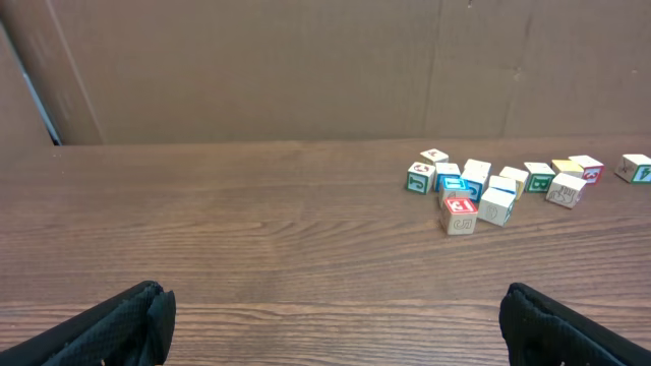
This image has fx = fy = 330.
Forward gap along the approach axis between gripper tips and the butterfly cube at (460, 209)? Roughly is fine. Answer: Approximately 9 in
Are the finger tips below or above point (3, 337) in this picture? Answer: Above
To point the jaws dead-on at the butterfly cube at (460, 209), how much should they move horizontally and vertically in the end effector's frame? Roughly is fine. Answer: 6 in to the right; 4 in down
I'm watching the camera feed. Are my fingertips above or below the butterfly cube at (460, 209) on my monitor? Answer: Below
